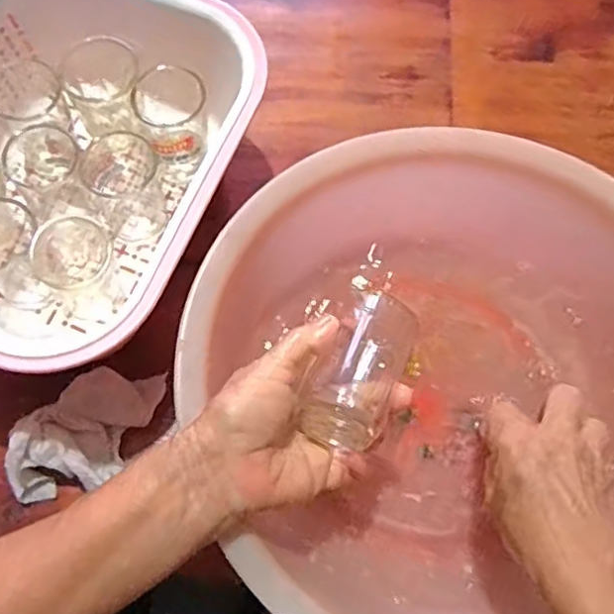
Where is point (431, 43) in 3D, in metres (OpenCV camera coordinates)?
(0.111, -0.247, 0.585)

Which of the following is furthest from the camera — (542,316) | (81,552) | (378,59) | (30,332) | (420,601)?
(378,59)

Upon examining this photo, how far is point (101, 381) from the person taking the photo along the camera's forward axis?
1.408 feet

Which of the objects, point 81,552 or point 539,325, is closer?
point 81,552

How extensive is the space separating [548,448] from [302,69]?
1.274 feet

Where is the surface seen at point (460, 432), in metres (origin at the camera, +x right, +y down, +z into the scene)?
(0.105, 0.089, 0.457)

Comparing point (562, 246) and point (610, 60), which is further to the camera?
point (610, 60)

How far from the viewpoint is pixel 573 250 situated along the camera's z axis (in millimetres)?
461

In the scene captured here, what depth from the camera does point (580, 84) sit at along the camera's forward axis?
0.585 m

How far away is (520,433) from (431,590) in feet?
0.399

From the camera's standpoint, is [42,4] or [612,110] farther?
[612,110]

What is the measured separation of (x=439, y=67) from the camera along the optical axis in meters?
0.576

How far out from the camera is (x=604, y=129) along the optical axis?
56.8 centimetres

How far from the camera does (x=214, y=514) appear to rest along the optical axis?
0.300 m

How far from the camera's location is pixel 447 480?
44.5 cm

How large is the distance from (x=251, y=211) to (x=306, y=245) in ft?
0.242

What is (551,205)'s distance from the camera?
0.448m

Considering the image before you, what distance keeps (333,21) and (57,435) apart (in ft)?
1.487

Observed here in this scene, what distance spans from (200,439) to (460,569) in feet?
0.703

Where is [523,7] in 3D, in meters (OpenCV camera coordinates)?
(0.203, -0.290, 0.617)

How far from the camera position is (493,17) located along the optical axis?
1.994ft

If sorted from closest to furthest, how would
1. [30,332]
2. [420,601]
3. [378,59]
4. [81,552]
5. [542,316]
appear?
[81,552] < [420,601] < [30,332] < [542,316] < [378,59]

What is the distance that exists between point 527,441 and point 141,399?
0.255 metres
